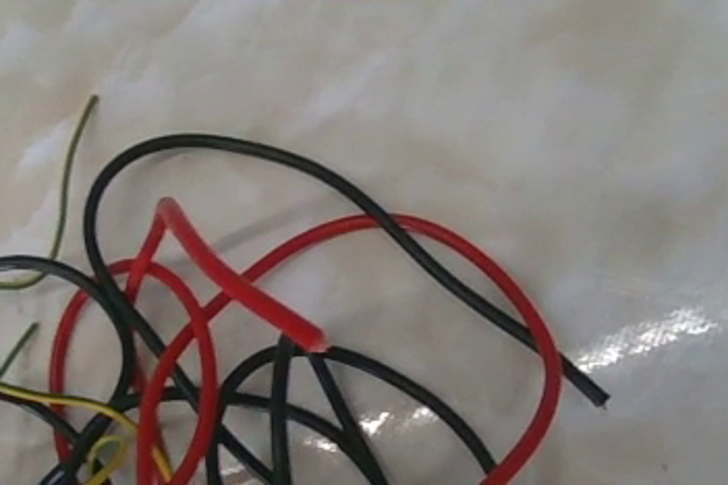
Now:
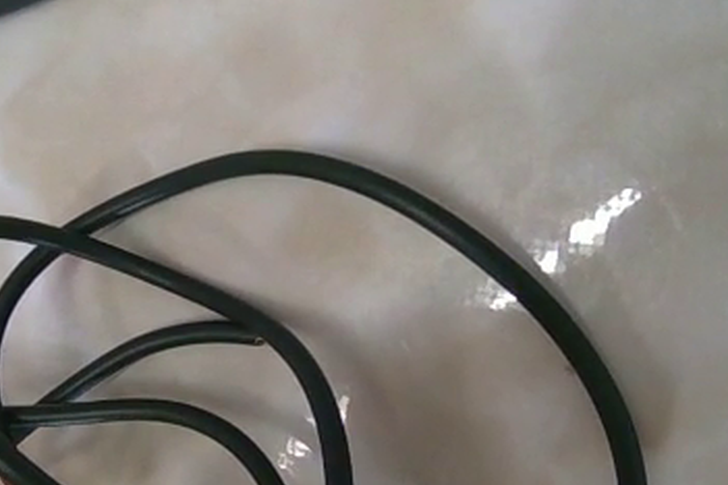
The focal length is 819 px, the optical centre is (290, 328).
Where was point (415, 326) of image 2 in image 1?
[579, 418]
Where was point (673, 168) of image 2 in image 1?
out of view
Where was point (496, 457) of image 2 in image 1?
out of view
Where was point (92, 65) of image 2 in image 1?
[410, 195]
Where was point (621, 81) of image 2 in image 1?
out of view
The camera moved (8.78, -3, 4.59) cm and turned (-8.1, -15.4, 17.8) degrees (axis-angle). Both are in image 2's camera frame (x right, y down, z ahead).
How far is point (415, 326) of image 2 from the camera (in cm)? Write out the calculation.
Same point in image 1: (579, 418)
Lens distortion: small
Without the rotation = (579, 418) rotated by (8.1, 15.4, -17.8) degrees = (855, 163)
Shift in x = 855 - 415 = 440 px
Pixels from centre = 855 - 290 = 565 px
Depth = (focal length × move right - pixels from centre × move ahead) / shift = (819 × 8.78 - 565 × 4.59) / 440 = (7190.82 - 2593.35) / 440 = 4597.47 / 440 = 10.4 cm
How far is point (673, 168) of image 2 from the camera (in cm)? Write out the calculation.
Same point in image 1: out of view, so can't triangulate
Depth by eye ≈ 8.8 cm
